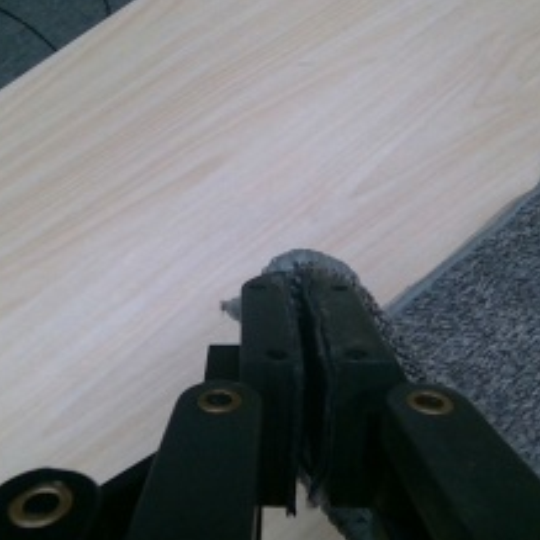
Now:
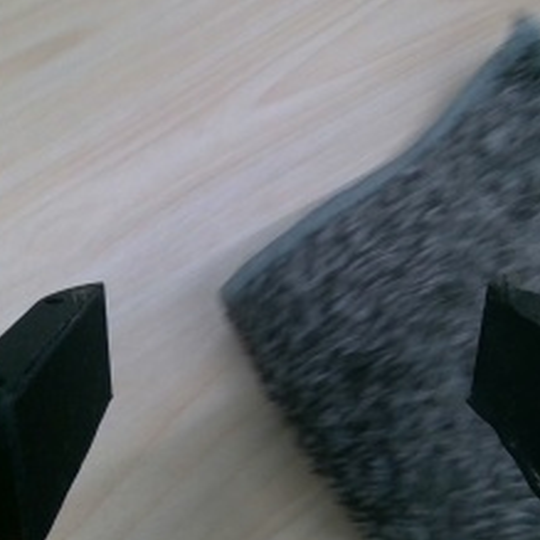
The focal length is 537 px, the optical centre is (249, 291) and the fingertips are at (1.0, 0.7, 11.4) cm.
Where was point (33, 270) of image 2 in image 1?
[214, 323]
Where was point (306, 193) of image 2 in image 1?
[394, 255]
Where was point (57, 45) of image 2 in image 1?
[209, 166]
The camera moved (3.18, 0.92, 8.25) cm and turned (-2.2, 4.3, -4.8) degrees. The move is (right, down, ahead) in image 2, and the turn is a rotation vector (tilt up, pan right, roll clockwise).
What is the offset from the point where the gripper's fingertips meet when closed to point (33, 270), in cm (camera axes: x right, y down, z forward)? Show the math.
Match in image 1: (214, 323)
Lens distortion: small
Corrected for the turn = (214, 323) rotated by (2.2, -4.3, 4.8) degrees = (172, 298)
Disparity in x = 172 - 33 = 139 px
Pixels from centre = 172 - 249 = -77 px
Depth = (focal length * move right - pixels from centre * move ahead) / disparity = (537 * 3.18 - (-77) * 8.25) / 139 = (1707.66 - (-635.25)) / 139 = 2342.91 / 139 = 16.9 cm
Right of the camera = (x - centre x) * depth / focal length = (33 - 249) * 16.9 / 537 = -6.8 cm
Down from the camera = (y - centre y) * depth / focal length = (270 - 291) * 16.9 / 537 = -0.7 cm
From the fingertips = (right, down, depth) - fingertips = (-6.8, -0.7, 16.9) - (1.0, 0.7, 11.4) = (-7.8, -1.4, 5.5) cm
Is that point where the fingertips would close? no
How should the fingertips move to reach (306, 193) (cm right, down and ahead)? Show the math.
Match in image 1: (394, 255)
Lens distortion: small
Corrected for the turn = (394, 255) rotated by (2.2, -4.3, 4.8) degrees = (355, 245)
Disparity in y = 245 - 193 = 52 px
Pixels from centre = 245 - 291 = -46 px
Depth = (focal length * move down - pixels from centre * move ahead) / disparity = (537 * 0.92 - (-46) * 8.25) / 52 = (494.04 - (-379.5)) / 52 = 873.54 / 52 = 16.8 cm
Right of the camera = (x - centre x) * depth / focal length = (306 - 249) * 16.8 / 537 = 1.8 cm
Down from the camera = (y - centre y) * depth / focal length = (193 - 291) * 16.8 / 537 = -3.1 cm
From the fingertips = (right, down, depth) - fingertips = (1.8, -3.1, 16.8) - (1.0, 0.7, 11.4) = (0.8, -3.8, 5.4) cm
Is that point where the fingertips would close? no
